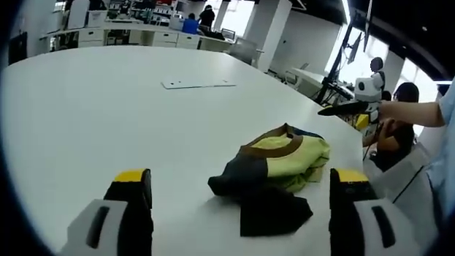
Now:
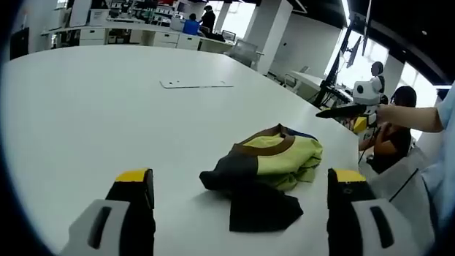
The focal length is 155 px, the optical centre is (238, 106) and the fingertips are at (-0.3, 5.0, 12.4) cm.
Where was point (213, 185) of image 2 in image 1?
[222, 191]
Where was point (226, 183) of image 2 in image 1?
[236, 188]
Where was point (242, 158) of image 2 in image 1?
[251, 161]
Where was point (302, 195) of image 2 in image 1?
[311, 196]
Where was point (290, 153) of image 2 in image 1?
[298, 154]
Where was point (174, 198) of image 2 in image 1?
[182, 205]
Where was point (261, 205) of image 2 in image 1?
[271, 208]
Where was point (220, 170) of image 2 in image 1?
[229, 175]
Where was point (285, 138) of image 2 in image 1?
[293, 138]
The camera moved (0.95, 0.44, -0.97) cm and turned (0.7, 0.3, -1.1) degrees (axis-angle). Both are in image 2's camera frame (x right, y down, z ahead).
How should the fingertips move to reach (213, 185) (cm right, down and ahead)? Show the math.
In image 1: (222, 191)
Lens distortion: too large to triangulate
Estimated depth ≈ 17.7 cm
Right of the camera ≈ -3.2 cm
Down from the camera ≈ 10.1 cm
From the fingertips = (right, down, depth) − fingertips = (-3.2, 10.1, 17.7) − (-0.3, 5.0, 12.4) = (-2.9, 5.1, 5.3) cm
Would closing now pinch that exact spot? no
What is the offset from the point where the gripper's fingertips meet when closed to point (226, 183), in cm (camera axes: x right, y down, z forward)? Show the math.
In image 1: (236, 188)
Lens distortion: small
Without the rotation = (236, 188) rotated by (-0.7, -0.3, 1.1) degrees = (234, 190)
Parallax in x = 234 − 226 = 8 px, too small to triangulate
Estimated depth ≈ 18.2 cm
Right of the camera ≈ -1.5 cm
Down from the camera ≈ 10.1 cm
From the fingertips = (right, down, depth) − fingertips = (-1.5, 10.1, 18.2) − (-0.3, 5.0, 12.4) = (-1.2, 5.1, 5.8) cm
Would closing now pinch that exact spot? no
